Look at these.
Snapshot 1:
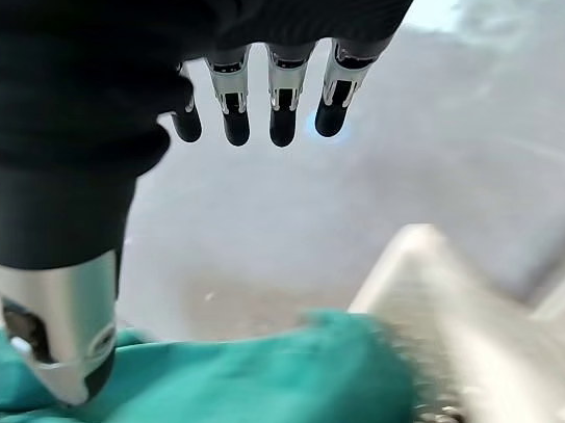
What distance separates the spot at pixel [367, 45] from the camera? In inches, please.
3.8 inches
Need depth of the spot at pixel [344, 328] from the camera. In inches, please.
7.2 inches
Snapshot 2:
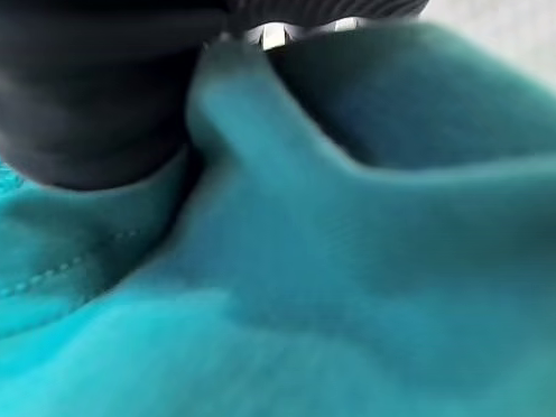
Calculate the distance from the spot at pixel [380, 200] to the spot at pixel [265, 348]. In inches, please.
1.4 inches
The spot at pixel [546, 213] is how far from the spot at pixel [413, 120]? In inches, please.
1.1 inches
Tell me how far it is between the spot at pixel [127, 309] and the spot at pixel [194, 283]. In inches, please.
0.5 inches
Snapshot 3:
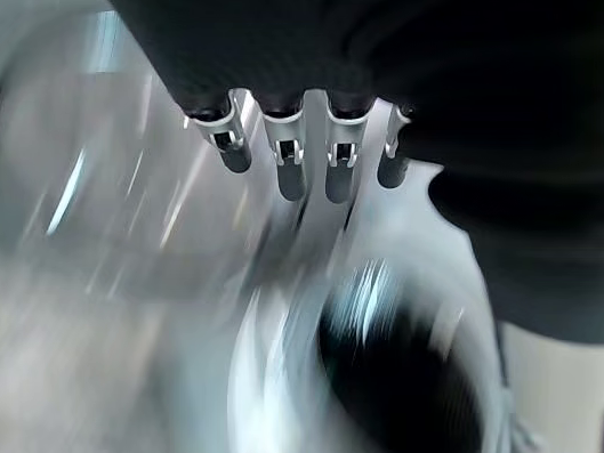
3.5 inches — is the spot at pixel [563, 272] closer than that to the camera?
yep
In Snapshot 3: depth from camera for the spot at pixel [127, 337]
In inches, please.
28.1 inches
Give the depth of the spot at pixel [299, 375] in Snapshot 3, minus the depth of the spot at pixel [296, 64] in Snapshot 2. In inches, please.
17.5 inches
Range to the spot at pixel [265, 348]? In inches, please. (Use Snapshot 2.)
2.5 inches
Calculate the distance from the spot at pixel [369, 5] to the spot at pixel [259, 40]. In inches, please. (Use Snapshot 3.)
1.0 inches
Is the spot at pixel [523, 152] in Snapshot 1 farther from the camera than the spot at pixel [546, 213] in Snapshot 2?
yep
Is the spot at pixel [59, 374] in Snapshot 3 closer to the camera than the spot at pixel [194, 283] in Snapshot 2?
nope
